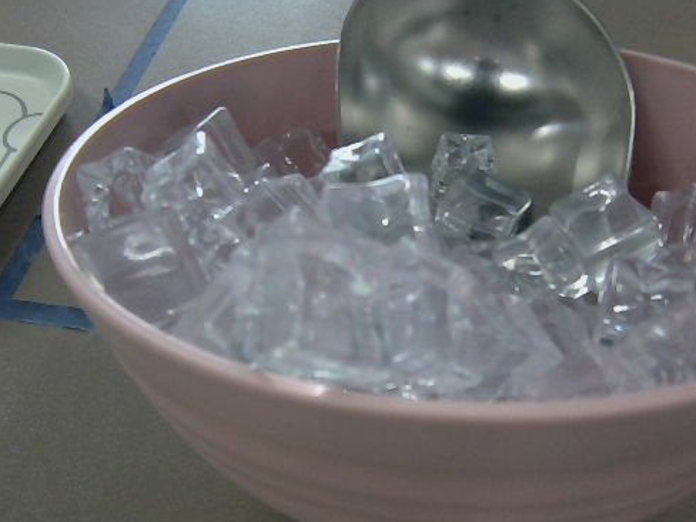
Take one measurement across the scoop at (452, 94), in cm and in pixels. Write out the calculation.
True size ≈ 9.5 cm
Opposite edges: (337, 94), (633, 94)
Apparent size = 633 - 337 = 296 px
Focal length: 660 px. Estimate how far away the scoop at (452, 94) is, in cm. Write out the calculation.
Depth = focal length · true size / apparent size = 660 · 9.5 / 296 = 21.2 cm
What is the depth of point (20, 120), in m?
0.318
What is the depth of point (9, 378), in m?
0.238
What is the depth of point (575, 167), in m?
0.213
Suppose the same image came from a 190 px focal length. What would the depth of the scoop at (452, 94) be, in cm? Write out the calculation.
Depth = focal length · true size / apparent size = 190 · 9.5 / 296 = 6.1 cm
